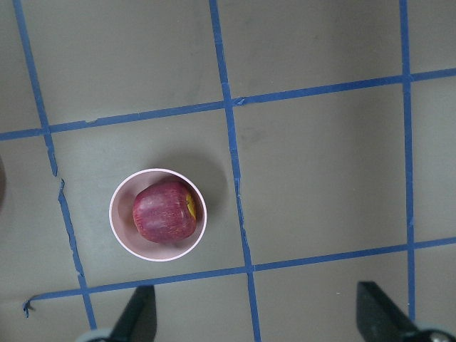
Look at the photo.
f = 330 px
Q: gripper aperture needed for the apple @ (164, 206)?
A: 3.0 inches.
